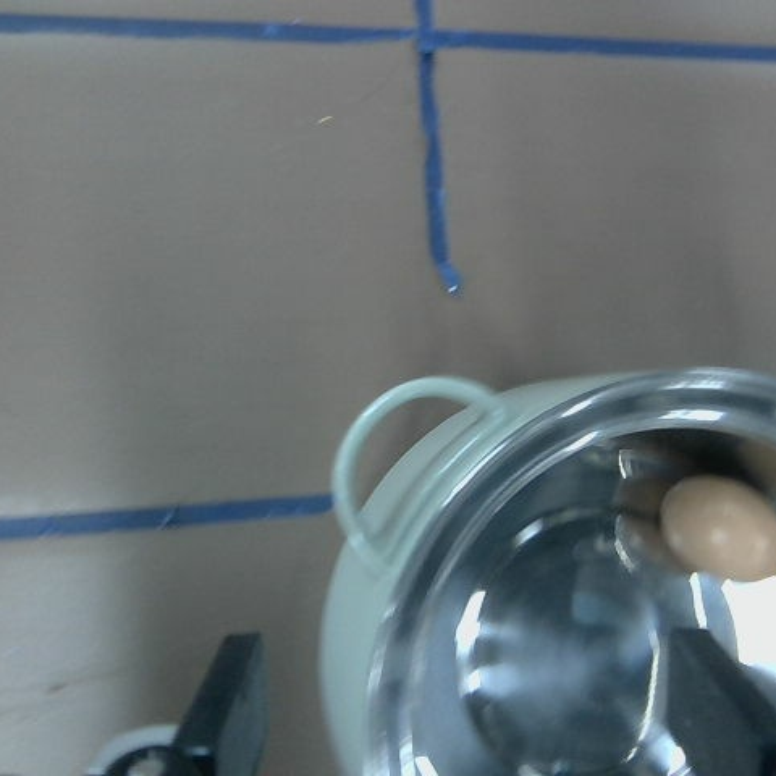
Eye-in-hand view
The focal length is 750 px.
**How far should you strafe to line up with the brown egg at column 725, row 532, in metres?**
From here, 0.122 m to the right.

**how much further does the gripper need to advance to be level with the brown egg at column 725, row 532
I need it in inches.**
Still 6.0 in.

